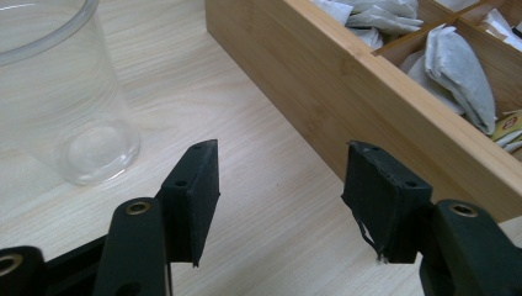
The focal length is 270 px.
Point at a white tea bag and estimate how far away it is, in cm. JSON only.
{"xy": [453, 68], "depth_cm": 11.6}
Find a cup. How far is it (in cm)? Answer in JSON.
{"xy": [76, 132], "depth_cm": 11.7}
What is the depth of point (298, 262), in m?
0.140
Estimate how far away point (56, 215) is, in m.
0.141
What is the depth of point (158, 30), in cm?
23.4
